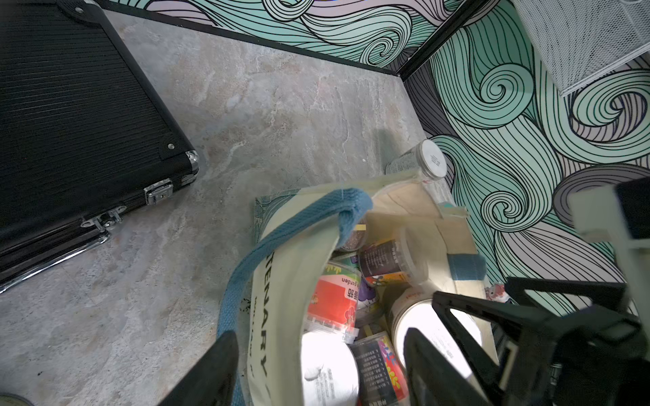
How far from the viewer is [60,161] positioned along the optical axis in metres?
0.199

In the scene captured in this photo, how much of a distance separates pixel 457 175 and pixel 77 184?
834 millimetres

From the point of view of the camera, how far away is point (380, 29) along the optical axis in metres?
0.579

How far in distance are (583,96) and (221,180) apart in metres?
0.752

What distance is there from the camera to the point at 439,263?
0.940ft

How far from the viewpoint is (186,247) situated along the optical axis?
0.282 m

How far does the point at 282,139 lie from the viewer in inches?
16.37

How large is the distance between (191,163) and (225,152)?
95mm

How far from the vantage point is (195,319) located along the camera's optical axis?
10.39 inches

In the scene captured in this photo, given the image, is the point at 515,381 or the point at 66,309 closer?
the point at 515,381

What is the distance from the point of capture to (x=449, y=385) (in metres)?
0.065

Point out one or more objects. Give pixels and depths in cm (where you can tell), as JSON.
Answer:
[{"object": "white-lidded jar", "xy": [331, 365], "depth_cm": 22.1}, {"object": "bag wall", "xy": [281, 282]}, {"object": "flat black ribbed case", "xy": [70, 122], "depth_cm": 21.1}]

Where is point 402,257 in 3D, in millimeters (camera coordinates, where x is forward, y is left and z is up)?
(264, -95, -55)

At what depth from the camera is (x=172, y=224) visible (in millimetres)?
282

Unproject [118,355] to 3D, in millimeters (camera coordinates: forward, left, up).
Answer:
(223, 199, -136)

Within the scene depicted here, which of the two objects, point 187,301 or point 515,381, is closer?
point 515,381

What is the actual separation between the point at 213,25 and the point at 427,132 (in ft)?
2.147
